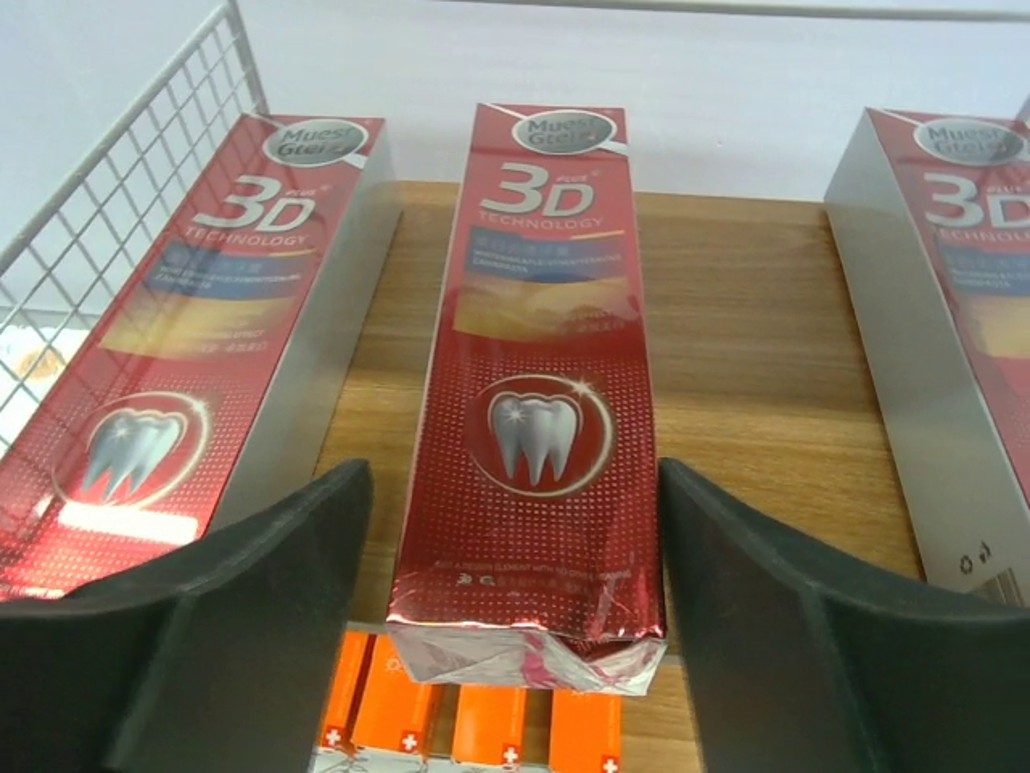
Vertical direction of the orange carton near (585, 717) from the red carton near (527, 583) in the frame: down
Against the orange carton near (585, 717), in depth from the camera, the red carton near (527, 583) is closer.
